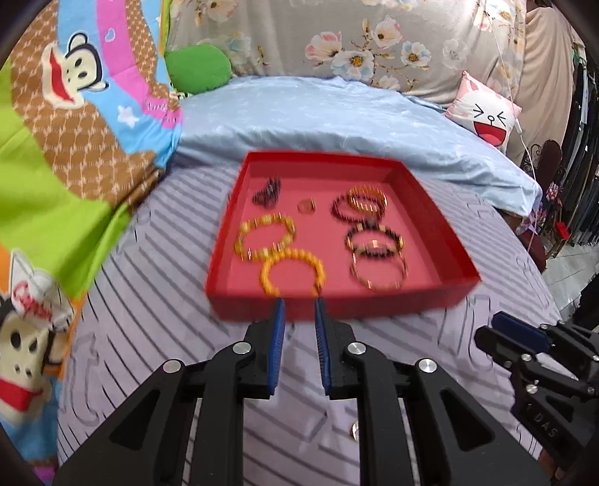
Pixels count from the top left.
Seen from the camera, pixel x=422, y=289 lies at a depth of 16.1 cm.
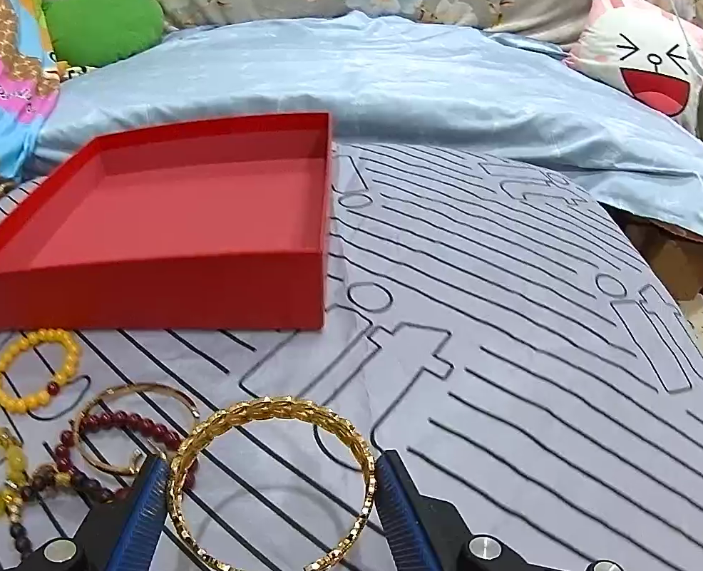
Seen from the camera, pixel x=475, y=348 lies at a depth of 22.6 cm.
